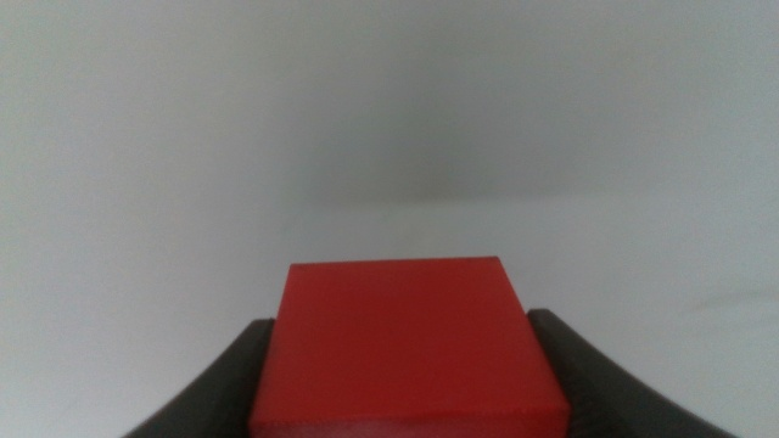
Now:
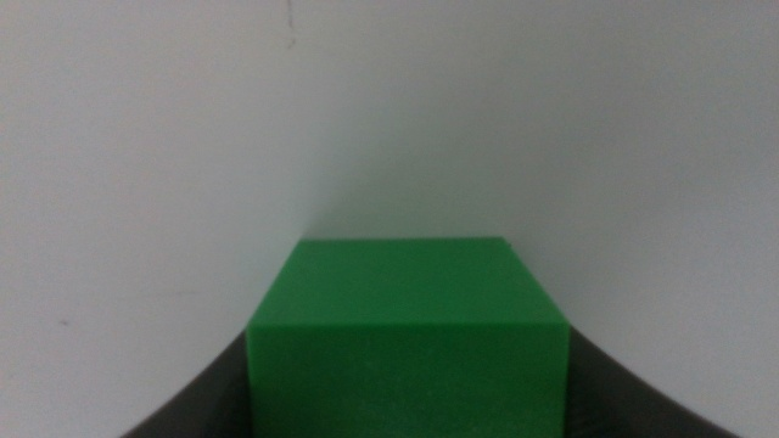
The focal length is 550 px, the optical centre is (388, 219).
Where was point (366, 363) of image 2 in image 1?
out of view
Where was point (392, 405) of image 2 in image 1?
out of view
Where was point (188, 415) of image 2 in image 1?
on the gripper
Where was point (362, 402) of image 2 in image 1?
out of view
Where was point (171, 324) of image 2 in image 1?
out of view
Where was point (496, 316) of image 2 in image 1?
moved
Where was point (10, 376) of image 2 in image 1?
out of view
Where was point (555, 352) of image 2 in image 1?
on the gripper
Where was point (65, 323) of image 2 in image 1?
out of view
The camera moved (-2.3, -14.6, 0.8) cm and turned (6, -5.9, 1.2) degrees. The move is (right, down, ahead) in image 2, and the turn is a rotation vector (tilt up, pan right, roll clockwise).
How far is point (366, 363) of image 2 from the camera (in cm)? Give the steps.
In image 1: out of view, so can't triangulate
Depth by eye ≈ 9.4 cm
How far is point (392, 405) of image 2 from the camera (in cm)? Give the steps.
In image 1: out of view, so can't triangulate
Depth by eye ≈ 9.5 cm
